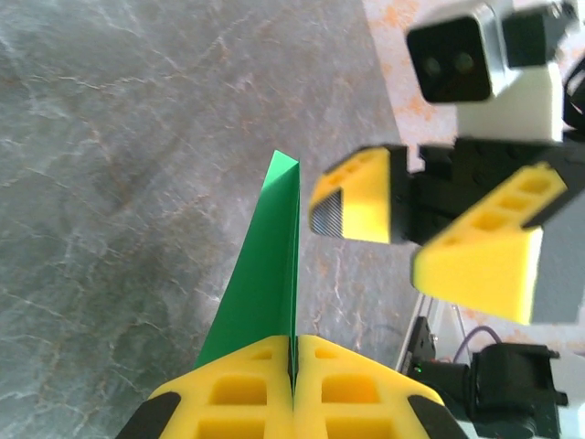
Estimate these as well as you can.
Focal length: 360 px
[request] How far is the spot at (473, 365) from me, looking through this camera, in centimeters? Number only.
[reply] 39.3
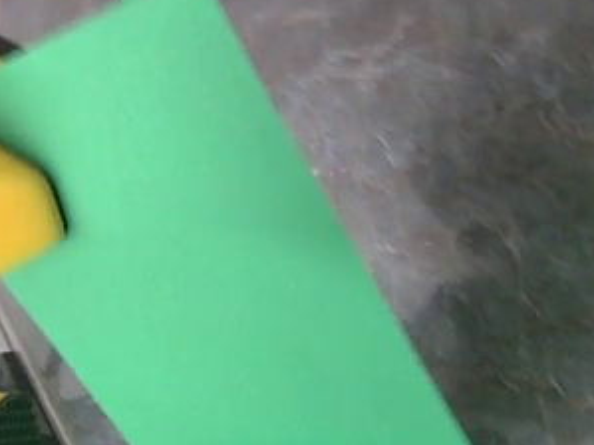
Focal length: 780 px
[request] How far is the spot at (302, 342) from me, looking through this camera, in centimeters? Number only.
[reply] 13.4
